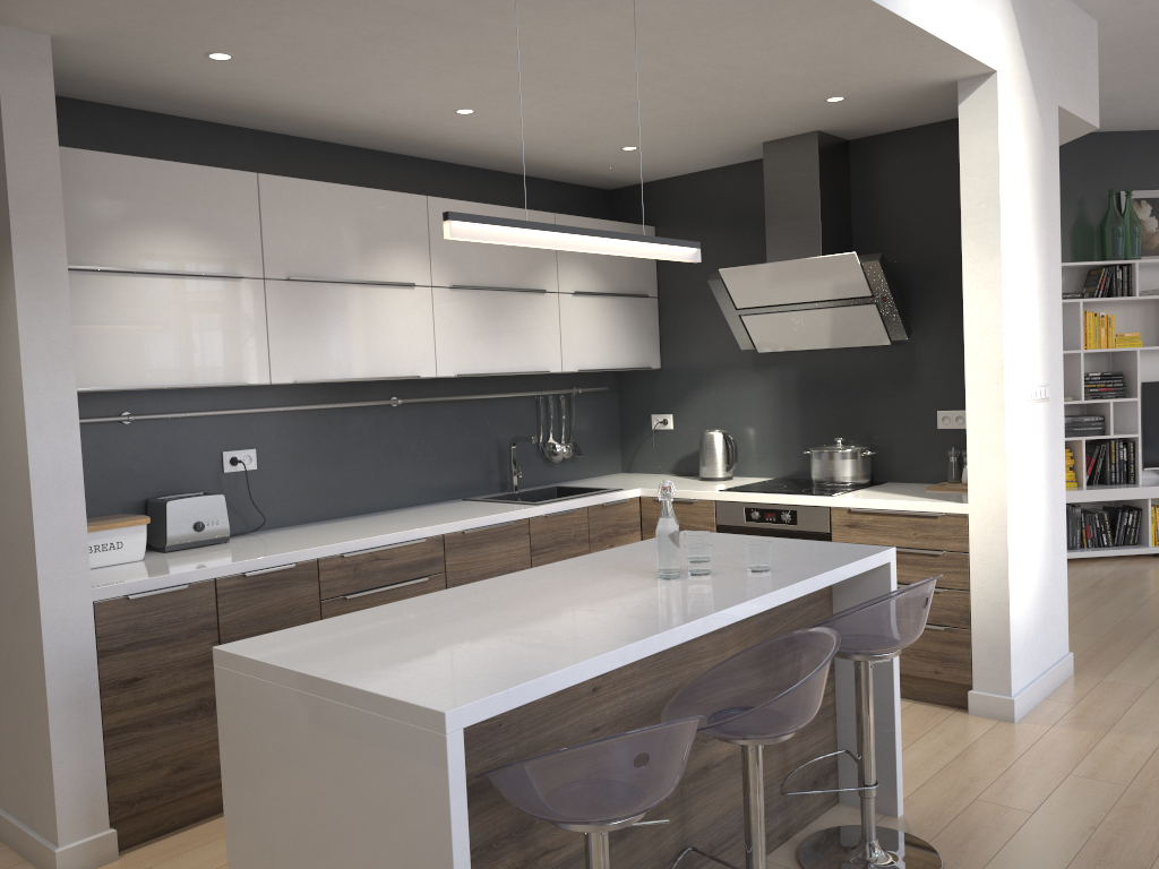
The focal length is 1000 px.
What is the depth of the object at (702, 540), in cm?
282.3
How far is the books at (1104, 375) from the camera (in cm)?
707.0
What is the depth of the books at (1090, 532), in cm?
702.0
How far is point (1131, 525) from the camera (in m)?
7.03
